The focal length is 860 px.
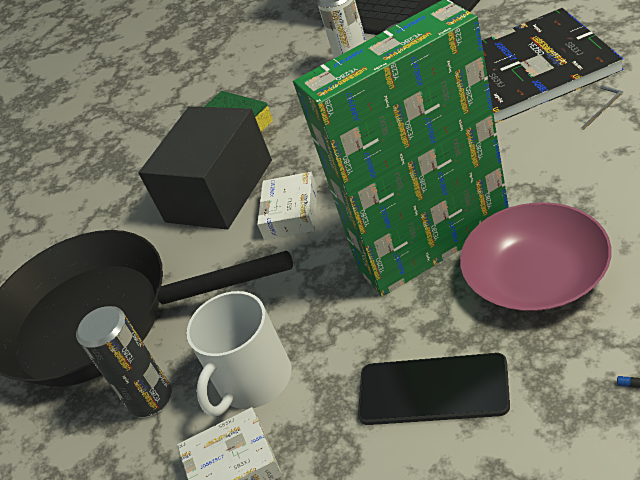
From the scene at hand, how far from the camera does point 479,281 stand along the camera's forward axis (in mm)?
936

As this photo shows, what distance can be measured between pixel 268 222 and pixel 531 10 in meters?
0.56

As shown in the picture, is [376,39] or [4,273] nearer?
[376,39]

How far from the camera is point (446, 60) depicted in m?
0.84

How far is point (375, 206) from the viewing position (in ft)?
2.95

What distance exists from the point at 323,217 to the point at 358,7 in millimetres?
487

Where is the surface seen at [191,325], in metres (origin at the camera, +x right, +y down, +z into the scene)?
(-0.134, 0.089, 0.899)

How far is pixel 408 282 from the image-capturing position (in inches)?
38.82

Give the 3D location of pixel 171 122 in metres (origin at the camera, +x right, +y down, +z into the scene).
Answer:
(-0.234, -0.185, 1.360)

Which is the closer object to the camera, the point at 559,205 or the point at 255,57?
the point at 559,205

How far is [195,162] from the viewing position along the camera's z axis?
43.41 inches

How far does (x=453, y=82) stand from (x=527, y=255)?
224 millimetres

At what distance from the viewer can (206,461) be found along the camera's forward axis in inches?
33.48

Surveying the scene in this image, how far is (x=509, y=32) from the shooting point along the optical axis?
1.25 metres

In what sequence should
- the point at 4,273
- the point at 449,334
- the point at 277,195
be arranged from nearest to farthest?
the point at 449,334 → the point at 277,195 → the point at 4,273

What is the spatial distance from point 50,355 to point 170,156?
11.52 inches

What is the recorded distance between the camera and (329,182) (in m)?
0.92
